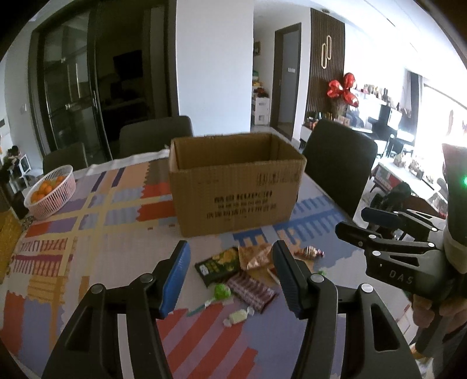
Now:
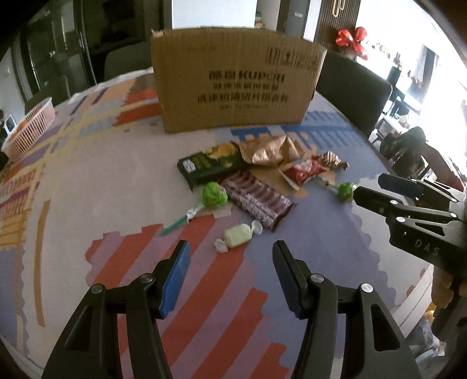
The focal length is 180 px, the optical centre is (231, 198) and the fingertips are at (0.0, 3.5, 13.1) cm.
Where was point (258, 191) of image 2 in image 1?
[251, 286]
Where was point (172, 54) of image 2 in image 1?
[186, 185]
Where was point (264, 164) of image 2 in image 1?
[256, 268]
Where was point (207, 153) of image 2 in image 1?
[216, 259]
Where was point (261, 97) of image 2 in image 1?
[255, 209]
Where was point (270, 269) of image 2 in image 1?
[259, 335]
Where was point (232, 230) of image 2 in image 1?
[234, 313]
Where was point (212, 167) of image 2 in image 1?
[220, 271]
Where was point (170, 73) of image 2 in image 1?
[185, 198]
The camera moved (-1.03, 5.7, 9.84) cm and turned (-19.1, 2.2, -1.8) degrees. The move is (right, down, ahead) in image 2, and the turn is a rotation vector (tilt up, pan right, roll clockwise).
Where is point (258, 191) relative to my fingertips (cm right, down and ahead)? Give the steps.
In image 1: (251, 286)
Lens distortion: too large to triangulate
Depth by eye ≈ 19.2 cm
Right of the camera = (x - centre x) × depth / focal length = (258 - 231) × 19.2 / 180 = 2.9 cm
Down from the camera = (y - centre y) × depth / focal length = (191 - 198) × 19.2 / 180 = -0.7 cm
Offset = (right, down, depth) - fingertips = (2.9, -0.7, 19.2) - (0.0, 3.5, 13.1) = (2.9, -4.2, 6.1) cm
Is that point where the fingertips would close? no
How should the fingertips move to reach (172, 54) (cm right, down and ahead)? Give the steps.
In image 1: (186, 185)
Lens distortion: too large to triangulate
Depth by eye ≈ 14.8 cm
Right of the camera ≈ -6.7 cm
Down from the camera ≈ -16.4 cm
Offset = (right, down, depth) - fingertips = (-6.7, -16.4, 14.8) - (0.0, 3.5, 13.1) = (-6.7, -19.9, 1.7) cm
Is that point where the fingertips would close? no
